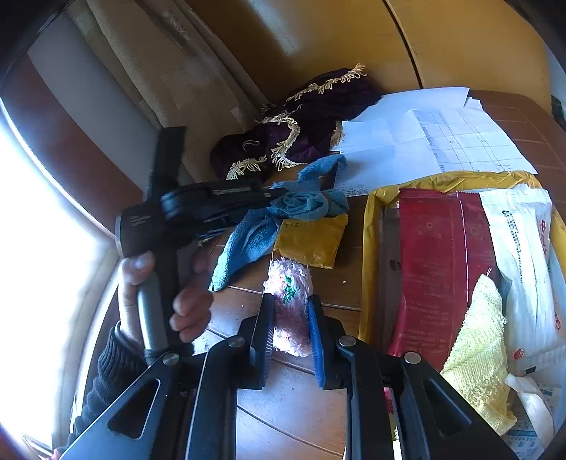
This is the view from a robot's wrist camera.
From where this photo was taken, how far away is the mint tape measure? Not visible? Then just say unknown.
unknown
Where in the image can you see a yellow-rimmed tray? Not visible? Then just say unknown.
[368, 248]
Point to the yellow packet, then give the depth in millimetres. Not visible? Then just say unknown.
[310, 241], 219 mm
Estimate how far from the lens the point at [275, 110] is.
416 mm.
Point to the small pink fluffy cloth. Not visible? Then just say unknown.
[288, 301]
